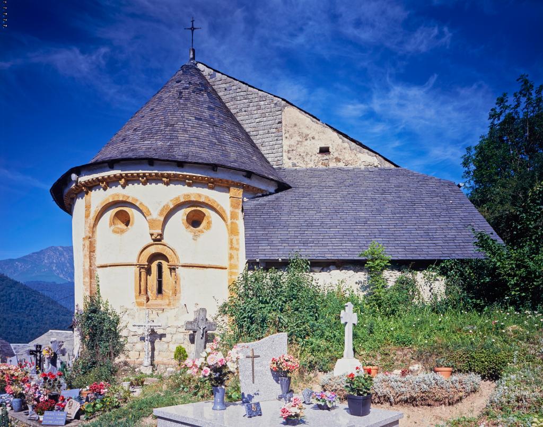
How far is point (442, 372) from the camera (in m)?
9.062
